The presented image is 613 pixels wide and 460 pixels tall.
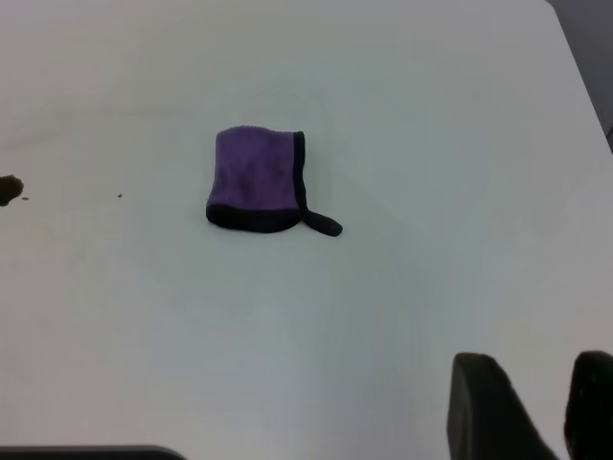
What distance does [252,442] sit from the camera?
452 mm

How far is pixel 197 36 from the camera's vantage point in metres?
0.725

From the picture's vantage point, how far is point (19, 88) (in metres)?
0.671

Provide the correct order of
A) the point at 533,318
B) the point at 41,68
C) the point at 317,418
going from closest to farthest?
the point at 317,418 → the point at 533,318 → the point at 41,68

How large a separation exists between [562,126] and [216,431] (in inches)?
18.98

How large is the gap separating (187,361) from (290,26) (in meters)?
0.452

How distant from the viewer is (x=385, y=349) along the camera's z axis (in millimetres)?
495

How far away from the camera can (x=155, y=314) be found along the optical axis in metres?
0.513

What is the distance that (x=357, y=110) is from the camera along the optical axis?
2.150 feet

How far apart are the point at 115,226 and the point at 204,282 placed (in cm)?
11.0

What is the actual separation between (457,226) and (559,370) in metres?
0.158

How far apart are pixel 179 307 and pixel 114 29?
40.5 centimetres

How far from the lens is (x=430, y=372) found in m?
0.483

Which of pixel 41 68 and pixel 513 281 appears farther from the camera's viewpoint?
pixel 41 68

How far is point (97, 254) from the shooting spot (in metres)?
0.549

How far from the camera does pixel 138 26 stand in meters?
0.736

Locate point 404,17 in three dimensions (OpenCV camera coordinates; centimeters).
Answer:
(13.2, -27.7, 74.8)

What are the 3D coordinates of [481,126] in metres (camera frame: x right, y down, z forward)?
(0.197, -0.118, 0.642)

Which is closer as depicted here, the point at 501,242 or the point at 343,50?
the point at 501,242

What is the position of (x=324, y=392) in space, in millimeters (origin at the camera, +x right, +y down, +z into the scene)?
(19, 128, 473)

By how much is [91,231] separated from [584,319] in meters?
0.458

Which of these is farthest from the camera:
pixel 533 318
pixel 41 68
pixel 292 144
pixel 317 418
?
pixel 41 68

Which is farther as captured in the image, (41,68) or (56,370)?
(41,68)
